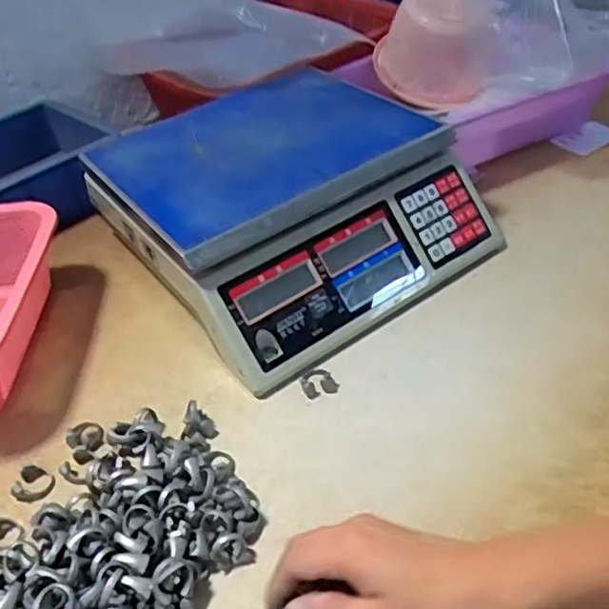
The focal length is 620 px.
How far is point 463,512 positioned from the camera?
1.294 ft

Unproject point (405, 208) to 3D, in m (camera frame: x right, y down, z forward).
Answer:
(0.091, -0.085, 0.556)

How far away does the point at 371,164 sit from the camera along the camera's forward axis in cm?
52.1

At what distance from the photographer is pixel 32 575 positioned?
36.1cm

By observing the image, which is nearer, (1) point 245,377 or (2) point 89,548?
(2) point 89,548

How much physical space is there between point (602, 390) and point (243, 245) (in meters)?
0.287

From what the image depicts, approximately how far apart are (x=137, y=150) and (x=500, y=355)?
1.239 ft

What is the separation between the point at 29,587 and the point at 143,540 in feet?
0.219

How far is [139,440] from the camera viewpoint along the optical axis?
449 millimetres

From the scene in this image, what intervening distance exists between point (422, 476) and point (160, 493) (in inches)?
6.83

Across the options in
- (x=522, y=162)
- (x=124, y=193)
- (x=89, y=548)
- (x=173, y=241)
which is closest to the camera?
(x=89, y=548)

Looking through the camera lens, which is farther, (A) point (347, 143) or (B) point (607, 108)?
(B) point (607, 108)

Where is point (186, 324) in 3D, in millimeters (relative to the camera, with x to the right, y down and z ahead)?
(-103, 18, 544)

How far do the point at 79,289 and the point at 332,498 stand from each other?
33.6 centimetres

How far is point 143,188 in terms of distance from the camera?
534mm

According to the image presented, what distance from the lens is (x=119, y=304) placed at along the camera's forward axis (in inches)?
22.94

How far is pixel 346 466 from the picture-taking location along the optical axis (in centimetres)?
42.5

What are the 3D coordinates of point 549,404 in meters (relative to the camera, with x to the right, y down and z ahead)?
(0.176, 0.072, 0.448)

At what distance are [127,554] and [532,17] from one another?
0.669 metres

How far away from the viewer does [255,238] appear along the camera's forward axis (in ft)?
1.588

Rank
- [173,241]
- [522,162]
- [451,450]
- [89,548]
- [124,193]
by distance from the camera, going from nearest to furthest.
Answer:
[89,548] → [451,450] → [173,241] → [124,193] → [522,162]

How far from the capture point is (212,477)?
16.23 inches

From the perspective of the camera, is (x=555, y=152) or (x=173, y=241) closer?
(x=173, y=241)
